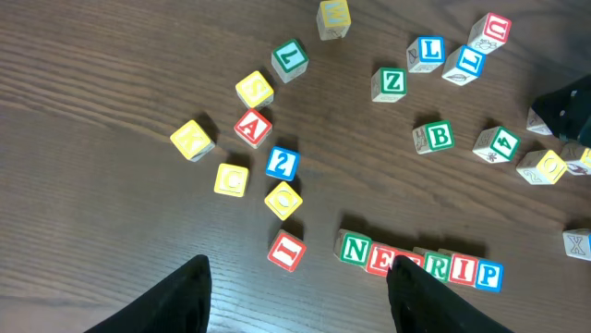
**Sharing only one half of the picture, right or left, which half would mostly leave out the cube at x=497, y=142?**
left

**Suppose the gripper grabbed at its current spot and missed the cube at x=497, y=142; from the camera's view, was the cube at x=497, y=142 to the right or left of the miss?**
right

**If detections are sorted by top-left-origin y in descending order, which comes first, the yellow-faced block at x=283, y=202 or the cube at x=497, y=142?**
the yellow-faced block

**Which direction, right or left as seen by the camera, moves the yellow-faced block at x=283, y=202 horizontally farther from the yellowish block at x=194, y=143?**
right

**From the camera's viewpoint, would 'go right of the yellowish block at x=194, y=143' be a good hint for finding the yellow-faced block at x=283, y=202?**
yes

